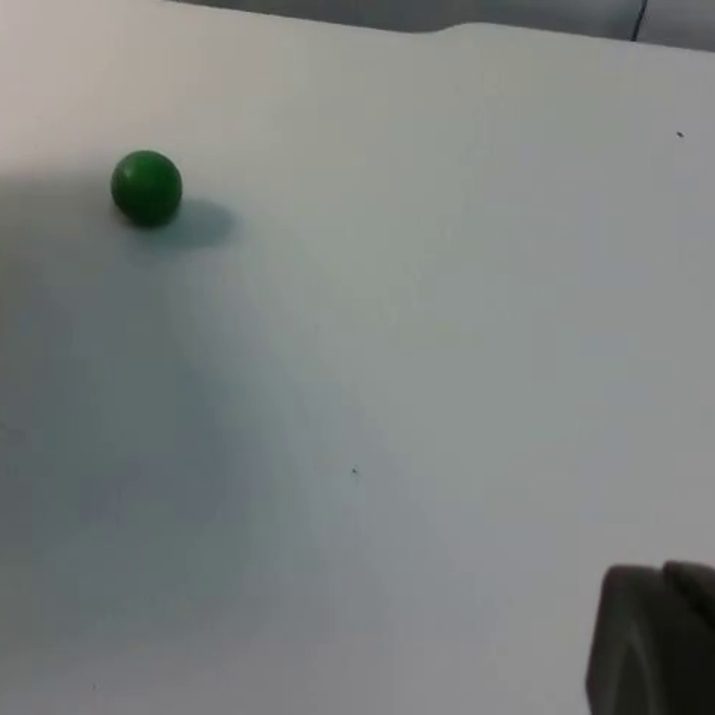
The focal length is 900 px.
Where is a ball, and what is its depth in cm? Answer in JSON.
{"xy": [146, 186], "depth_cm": 53.6}
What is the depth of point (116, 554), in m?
0.425
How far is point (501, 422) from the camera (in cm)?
47.4
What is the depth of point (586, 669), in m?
0.396
